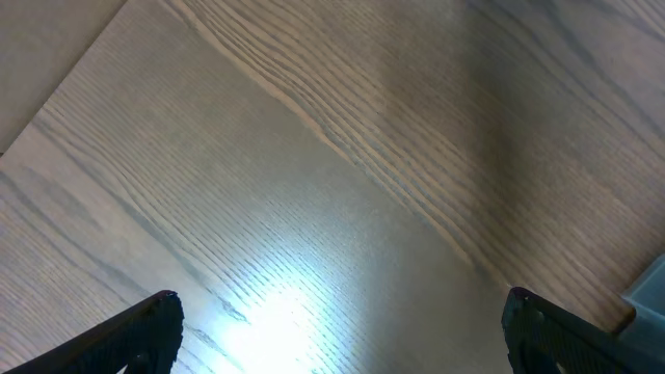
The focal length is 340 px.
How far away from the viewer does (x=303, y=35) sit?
1.137 feet

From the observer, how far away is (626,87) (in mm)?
326

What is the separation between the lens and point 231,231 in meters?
0.350

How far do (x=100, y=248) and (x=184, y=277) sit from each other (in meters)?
0.099

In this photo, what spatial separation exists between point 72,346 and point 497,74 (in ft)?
1.220

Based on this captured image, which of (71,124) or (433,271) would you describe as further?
(71,124)

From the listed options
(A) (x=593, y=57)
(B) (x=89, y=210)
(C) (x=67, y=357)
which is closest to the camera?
(C) (x=67, y=357)

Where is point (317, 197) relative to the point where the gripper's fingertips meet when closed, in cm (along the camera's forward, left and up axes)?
(24.9, 1.8, 2.4)

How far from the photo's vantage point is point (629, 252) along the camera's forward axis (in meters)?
0.325

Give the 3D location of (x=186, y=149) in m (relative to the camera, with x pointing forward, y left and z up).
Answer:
(0.354, 0.157, 0.041)

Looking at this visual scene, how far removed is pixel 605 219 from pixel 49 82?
1.954 feet

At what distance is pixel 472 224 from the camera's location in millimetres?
334

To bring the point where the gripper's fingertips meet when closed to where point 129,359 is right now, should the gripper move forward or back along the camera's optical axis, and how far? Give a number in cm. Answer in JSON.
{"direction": "back", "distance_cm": 1.7}

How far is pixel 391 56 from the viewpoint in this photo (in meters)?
0.341

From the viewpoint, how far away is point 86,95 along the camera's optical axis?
0.361 meters

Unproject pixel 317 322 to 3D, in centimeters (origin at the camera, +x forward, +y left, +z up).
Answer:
(34.4, 1.9, -13.7)

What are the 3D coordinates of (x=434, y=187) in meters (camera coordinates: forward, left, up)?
(0.337, -0.099, 0.000)

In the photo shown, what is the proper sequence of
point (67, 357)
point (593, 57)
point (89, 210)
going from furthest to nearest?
point (89, 210) → point (593, 57) → point (67, 357)

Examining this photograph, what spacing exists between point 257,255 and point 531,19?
36.4 cm

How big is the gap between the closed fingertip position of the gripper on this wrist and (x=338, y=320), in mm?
267

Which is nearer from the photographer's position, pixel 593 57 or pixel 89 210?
pixel 593 57

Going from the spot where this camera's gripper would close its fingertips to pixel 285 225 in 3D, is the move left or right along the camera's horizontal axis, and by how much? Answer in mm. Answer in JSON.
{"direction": "left", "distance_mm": 51}

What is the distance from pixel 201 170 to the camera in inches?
13.88

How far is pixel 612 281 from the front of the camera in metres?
0.326

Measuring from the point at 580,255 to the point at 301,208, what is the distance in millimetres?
279

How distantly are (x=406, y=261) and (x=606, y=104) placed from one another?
24.9 centimetres
